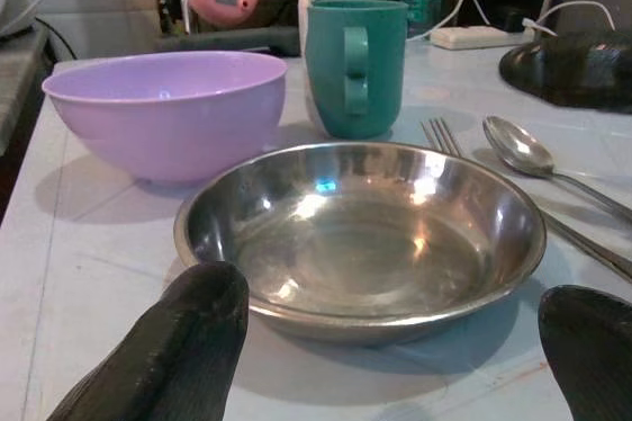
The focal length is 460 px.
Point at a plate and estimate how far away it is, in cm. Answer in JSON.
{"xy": [360, 238], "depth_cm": 23.4}
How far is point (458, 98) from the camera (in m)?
0.47
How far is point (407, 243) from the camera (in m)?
0.23
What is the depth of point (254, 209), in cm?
23.5
